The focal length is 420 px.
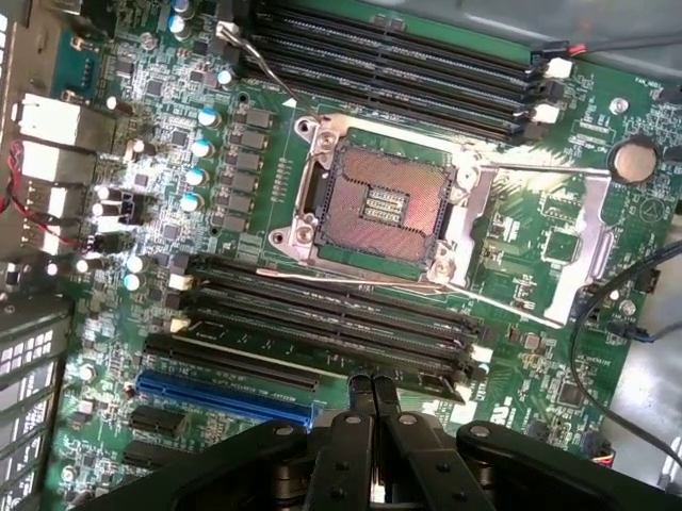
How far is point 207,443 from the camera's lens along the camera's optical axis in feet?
0.736

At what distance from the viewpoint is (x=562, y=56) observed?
0.618 feet

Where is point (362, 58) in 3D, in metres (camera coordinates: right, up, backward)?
(0.011, 0.096, -0.198)

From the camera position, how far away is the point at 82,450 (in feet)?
0.737

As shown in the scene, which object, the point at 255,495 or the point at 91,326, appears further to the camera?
the point at 91,326

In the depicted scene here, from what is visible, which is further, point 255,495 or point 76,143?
point 76,143

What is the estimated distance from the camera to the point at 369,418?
107 mm

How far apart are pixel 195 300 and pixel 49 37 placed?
132 mm

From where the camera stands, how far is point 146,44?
20.0 cm

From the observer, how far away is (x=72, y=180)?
0.635 ft

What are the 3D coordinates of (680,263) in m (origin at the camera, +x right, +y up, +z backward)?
(0.170, -0.002, -0.208)

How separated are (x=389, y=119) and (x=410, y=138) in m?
0.014

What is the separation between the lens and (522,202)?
0.682ft

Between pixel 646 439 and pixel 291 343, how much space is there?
0.619 ft

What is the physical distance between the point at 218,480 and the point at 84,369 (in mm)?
174

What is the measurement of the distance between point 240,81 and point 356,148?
0.065 meters

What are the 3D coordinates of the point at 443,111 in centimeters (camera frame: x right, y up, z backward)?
(5.0, 7.2, -20.2)

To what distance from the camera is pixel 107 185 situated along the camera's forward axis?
0.208m

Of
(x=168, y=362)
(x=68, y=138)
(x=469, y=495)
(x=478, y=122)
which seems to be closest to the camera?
(x=469, y=495)

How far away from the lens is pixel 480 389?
8.63 inches

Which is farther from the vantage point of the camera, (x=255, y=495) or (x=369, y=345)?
(x=369, y=345)

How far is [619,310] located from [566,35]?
136 millimetres

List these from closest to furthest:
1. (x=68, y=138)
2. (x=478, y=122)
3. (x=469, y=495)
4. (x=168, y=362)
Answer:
(x=469, y=495), (x=68, y=138), (x=478, y=122), (x=168, y=362)
